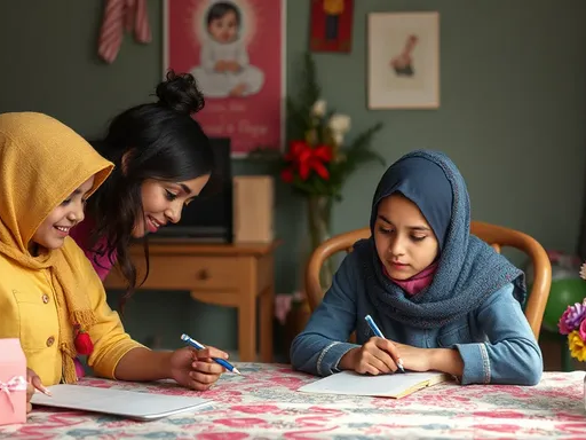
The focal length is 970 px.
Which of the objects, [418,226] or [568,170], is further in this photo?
[568,170]

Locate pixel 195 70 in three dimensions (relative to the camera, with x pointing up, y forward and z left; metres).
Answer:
(0.68, 4.42, 0.44)

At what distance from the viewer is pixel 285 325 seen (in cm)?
425

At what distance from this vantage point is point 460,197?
1.92 metres

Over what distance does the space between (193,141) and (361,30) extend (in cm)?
222

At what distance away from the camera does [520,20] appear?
4252 mm

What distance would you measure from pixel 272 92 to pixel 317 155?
45cm

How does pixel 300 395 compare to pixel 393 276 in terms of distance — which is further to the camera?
pixel 393 276

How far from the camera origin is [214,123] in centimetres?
442

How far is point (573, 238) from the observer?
4261 mm

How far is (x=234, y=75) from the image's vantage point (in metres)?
4.41

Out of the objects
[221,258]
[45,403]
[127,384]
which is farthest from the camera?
[221,258]

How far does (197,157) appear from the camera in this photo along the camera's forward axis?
2281mm

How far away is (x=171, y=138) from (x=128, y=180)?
141 mm

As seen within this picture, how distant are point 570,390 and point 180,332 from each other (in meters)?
3.01

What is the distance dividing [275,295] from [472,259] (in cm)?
255

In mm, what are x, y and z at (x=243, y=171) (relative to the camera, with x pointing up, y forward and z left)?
(221, 4429, 226)

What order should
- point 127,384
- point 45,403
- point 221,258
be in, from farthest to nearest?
point 221,258 > point 127,384 > point 45,403

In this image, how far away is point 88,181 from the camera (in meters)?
1.74

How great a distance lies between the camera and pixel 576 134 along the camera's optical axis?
425cm

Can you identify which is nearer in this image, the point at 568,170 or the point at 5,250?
the point at 5,250

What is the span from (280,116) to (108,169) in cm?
260

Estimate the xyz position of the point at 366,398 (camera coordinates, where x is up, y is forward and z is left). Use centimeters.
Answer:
(-29, 157, -12)
